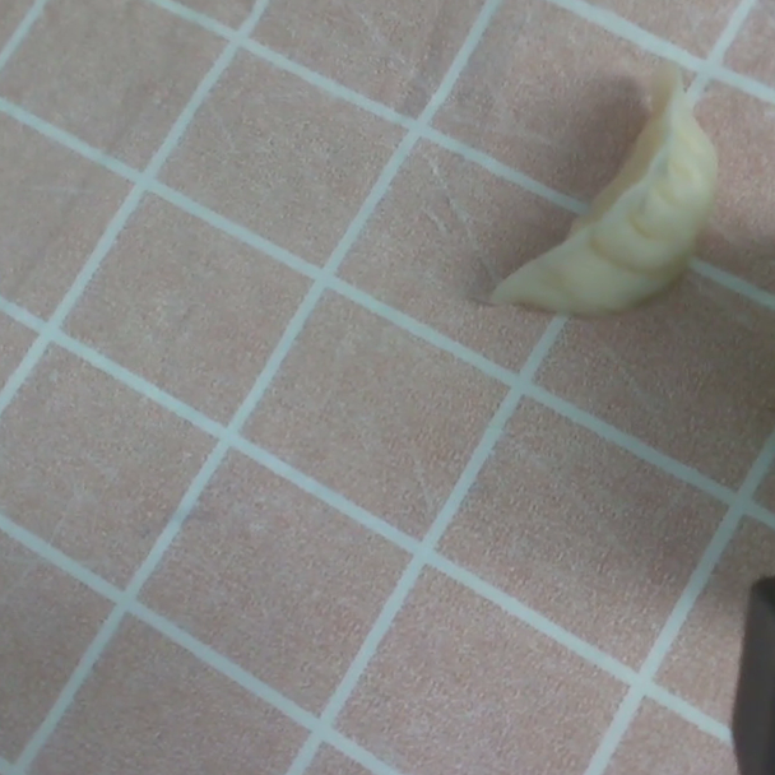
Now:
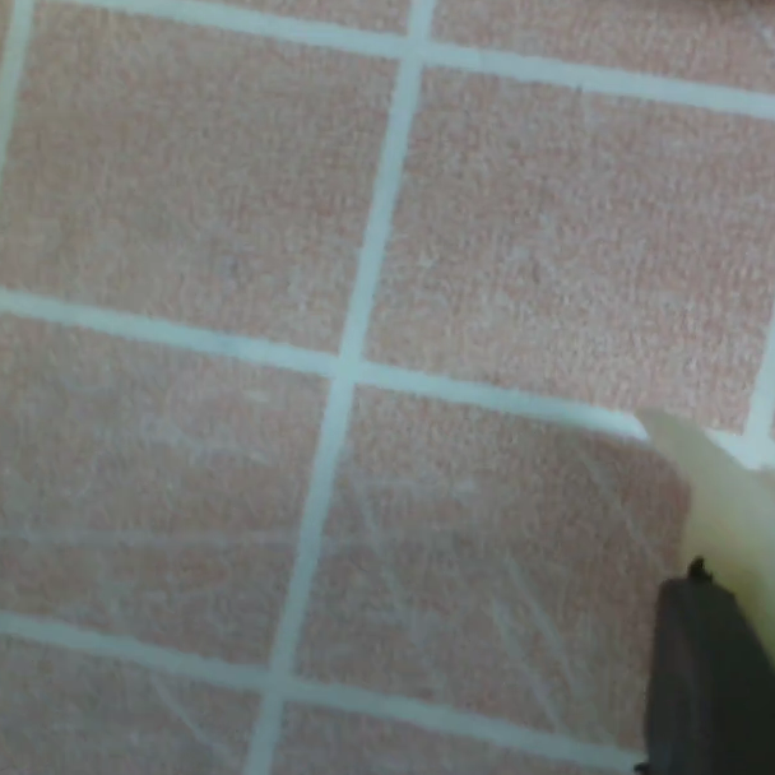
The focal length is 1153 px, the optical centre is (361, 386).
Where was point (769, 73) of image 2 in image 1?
out of view
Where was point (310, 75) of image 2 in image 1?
out of view
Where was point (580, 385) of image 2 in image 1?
out of view
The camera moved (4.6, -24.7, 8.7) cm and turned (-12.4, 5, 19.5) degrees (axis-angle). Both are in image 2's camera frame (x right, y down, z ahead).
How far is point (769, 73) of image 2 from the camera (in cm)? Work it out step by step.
In image 1: out of view, so can't triangulate
Depth ≈ 13.1 cm
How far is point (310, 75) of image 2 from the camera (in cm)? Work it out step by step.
In image 1: out of view, so can't triangulate
Depth ≈ 13.6 cm
